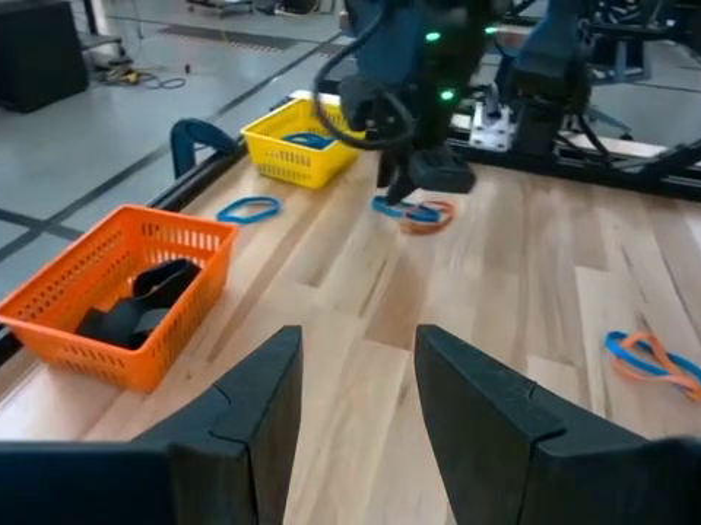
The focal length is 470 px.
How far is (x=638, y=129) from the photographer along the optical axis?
2812 millimetres

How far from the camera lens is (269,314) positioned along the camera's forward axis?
0.390m

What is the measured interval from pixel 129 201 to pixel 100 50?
105.46 inches

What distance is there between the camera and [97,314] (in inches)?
12.96

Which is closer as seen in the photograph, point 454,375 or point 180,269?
point 454,375

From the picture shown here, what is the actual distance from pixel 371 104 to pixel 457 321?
0.642 feet

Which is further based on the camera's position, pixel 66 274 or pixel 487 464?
pixel 66 274

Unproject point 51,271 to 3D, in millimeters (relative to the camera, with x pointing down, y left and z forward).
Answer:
(7, 218, 330)

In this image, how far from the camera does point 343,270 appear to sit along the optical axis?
44.6 centimetres

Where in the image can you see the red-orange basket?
(121, 292)

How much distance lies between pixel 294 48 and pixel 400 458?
4805 mm

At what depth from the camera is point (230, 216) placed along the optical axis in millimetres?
501

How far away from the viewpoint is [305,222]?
50.7 cm

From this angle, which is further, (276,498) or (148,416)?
(148,416)

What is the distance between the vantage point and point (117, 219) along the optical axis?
39.4 centimetres

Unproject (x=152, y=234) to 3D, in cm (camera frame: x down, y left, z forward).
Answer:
(-2.5, 17.5, 40.6)

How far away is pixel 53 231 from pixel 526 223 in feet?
6.639

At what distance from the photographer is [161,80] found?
3.606 metres

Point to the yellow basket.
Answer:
(305,139)
